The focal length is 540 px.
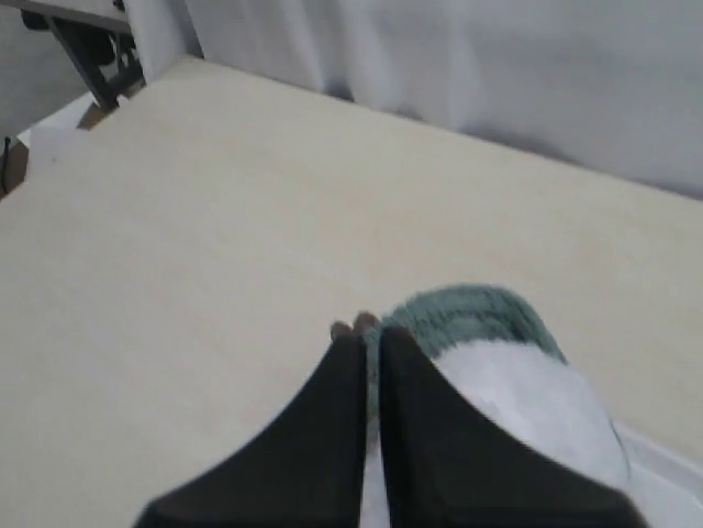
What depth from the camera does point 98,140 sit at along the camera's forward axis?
2.270 ft

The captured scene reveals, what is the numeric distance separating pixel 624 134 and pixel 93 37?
108.6 centimetres

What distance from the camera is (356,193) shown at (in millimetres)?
570

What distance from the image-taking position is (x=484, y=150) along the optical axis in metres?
0.58

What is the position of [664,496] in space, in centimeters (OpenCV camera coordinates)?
(20.4, 16.5, 35.4)

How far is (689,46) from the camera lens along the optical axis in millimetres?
430

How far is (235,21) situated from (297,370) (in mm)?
469

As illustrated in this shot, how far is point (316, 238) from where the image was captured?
537 mm

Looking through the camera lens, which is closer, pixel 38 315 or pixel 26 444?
pixel 26 444

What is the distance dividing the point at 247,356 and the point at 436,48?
0.36 metres

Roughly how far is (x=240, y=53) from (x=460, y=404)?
28.61 inches

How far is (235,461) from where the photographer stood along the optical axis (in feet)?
0.22

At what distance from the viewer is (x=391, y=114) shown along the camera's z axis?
25.58 inches

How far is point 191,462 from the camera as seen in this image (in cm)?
40.9

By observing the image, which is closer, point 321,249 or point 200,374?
point 200,374

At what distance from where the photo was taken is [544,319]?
446mm

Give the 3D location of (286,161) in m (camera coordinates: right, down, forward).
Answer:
(-0.074, -0.093, 0.618)

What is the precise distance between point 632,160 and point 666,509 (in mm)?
315

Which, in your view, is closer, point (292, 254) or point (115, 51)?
point (292, 254)

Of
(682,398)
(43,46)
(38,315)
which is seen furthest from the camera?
(43,46)

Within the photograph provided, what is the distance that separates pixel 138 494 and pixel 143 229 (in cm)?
27.4

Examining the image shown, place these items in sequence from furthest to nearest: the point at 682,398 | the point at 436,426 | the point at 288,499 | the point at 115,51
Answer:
1. the point at 115,51
2. the point at 682,398
3. the point at 436,426
4. the point at 288,499

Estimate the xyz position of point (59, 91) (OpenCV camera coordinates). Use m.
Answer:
(-1.211, -0.626, 2.277)
